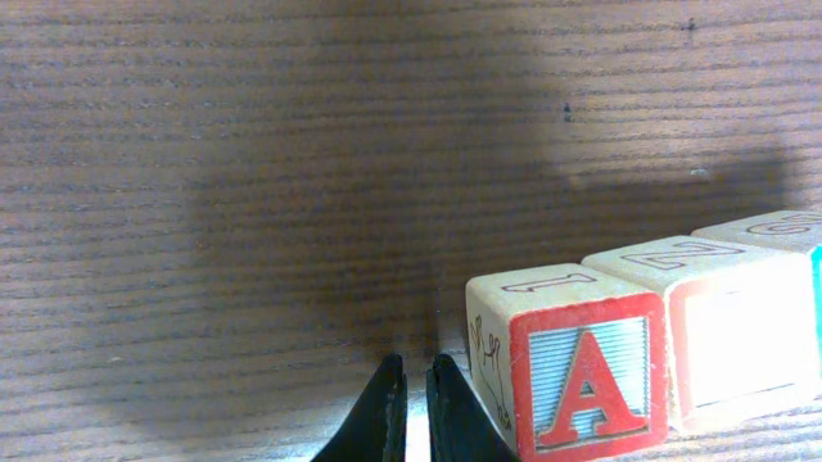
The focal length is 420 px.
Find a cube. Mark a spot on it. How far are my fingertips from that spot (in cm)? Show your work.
Where the fingertips would meet: at (410, 379), depth ~ 9.5 cm
Cube: at (732, 288), depth ~ 7.6 cm
Ahead = object depth - fingertip depth = 7.6 - 9.5 = -1.9 cm
Right of the fingertips ~ 5.9 cm
Down from the fingertips ~ -2.3 cm
Distance = sqrt(ahead**2 + right**2 + down**2) = sqrt((-1.9)**2 + 5.9**2 + (-2.3)**2) = 6.6 cm
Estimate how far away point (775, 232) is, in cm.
9.1
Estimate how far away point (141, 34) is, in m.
0.085
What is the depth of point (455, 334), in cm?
10.1
